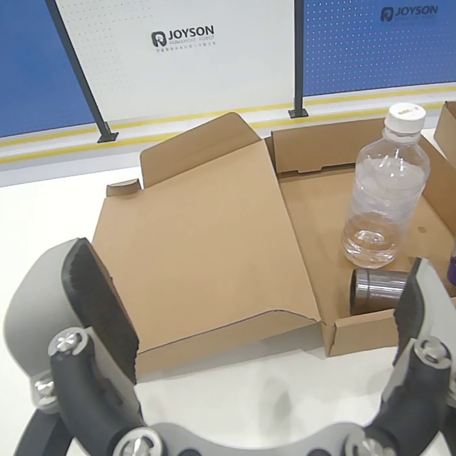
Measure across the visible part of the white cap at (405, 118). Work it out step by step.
Physical size ≈ 2.9 cm
Endpoints: (386, 115), (424, 121)
Size in pixels = √((424 - 386)² + (121 - 115)²) = 38 px
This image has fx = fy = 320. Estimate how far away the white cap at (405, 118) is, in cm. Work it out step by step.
Depth = focal length × physical size / size in pixels = 320 × 2.9 / 38 = 24.4 cm
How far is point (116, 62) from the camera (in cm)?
199.3
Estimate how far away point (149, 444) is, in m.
0.063
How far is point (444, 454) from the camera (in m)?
0.244
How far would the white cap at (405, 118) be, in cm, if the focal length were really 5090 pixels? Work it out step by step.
Depth = focal length × physical size / size in pixels = 5090 × 2.9 / 38 = 388.4 cm
